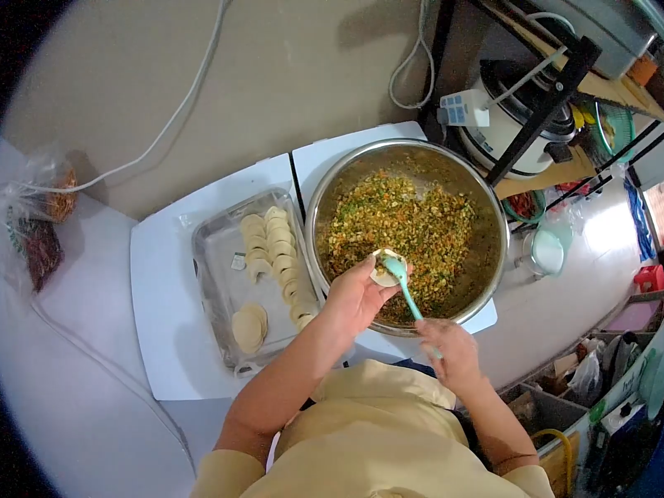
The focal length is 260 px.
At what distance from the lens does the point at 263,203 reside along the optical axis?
0.54 m

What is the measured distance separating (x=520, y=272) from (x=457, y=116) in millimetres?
1234

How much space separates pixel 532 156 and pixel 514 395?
112.7cm

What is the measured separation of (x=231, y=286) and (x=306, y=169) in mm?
318

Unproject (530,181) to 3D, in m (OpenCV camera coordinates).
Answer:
(0.515, -0.186, 0.506)

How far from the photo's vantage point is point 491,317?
1.452 feet

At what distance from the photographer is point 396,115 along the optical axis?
1.962ft

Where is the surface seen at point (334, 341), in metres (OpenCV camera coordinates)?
(0.001, 0.115, 0.305)

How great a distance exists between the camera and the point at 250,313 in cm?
51.5

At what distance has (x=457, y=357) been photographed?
264mm

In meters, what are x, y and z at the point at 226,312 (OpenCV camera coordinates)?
(-0.236, 0.136, 0.519)

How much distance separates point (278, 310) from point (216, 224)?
0.24 metres

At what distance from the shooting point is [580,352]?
2.865ft

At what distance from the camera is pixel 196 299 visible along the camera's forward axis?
1.630ft

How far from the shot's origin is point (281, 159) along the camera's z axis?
2.005 feet

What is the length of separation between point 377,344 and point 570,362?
4.402 ft

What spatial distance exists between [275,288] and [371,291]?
0.24 meters

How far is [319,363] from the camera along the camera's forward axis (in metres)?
0.30
